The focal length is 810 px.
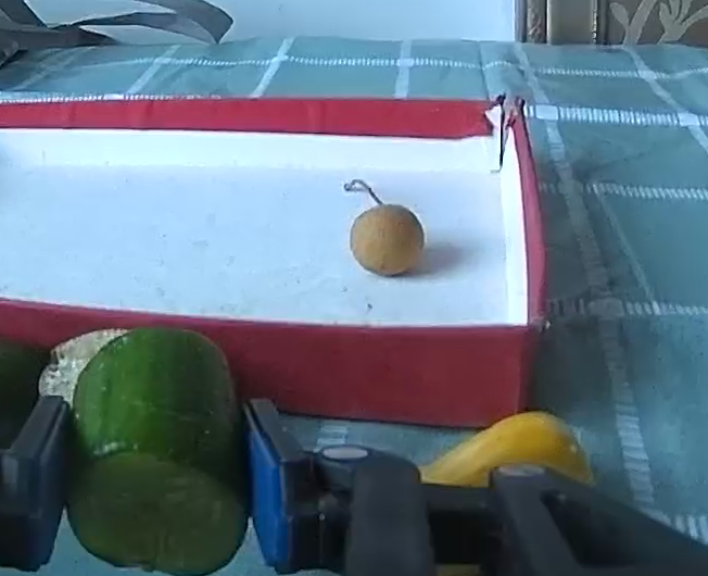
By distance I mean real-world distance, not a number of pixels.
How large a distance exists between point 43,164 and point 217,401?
31.8 cm

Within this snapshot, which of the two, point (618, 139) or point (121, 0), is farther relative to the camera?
point (121, 0)

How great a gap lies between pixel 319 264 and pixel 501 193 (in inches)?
3.87

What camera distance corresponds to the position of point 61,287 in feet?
0.961

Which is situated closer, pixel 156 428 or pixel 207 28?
pixel 156 428

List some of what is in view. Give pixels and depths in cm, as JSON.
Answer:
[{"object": "red tray", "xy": [74, 313], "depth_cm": 21.9}, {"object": "small brown longan", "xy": [386, 239], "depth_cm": 28.8}]

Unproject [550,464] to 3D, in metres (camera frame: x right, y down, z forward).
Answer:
(0.045, 0.039, 0.175)

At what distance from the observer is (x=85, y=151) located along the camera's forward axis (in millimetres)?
397

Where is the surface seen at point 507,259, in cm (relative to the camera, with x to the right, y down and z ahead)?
(5.9, -1.0, 30.8)

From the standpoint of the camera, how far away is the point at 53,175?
385mm

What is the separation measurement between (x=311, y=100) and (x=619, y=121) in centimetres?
19.3

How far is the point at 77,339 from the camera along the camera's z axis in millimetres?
213

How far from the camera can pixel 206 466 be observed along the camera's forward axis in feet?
0.369

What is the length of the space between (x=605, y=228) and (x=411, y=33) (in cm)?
47.8

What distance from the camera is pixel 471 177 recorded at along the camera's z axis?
37.0 centimetres

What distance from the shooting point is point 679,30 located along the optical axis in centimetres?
66.3

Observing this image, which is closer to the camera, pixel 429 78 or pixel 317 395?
pixel 317 395

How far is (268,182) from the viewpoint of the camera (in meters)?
0.370
